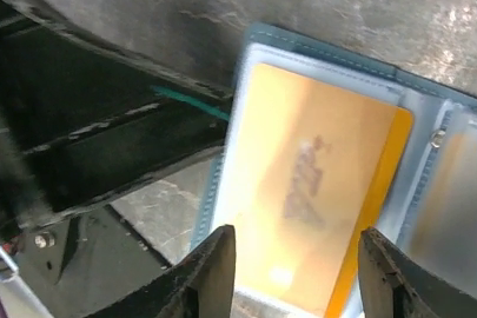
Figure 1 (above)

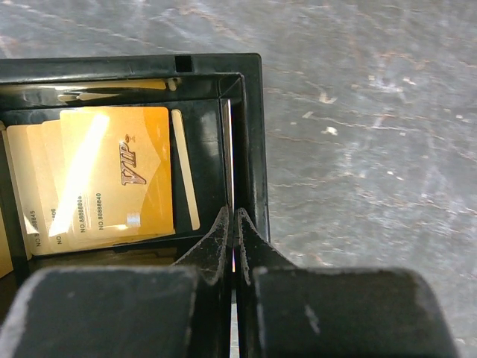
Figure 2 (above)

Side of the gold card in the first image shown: right.
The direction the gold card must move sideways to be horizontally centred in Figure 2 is right.
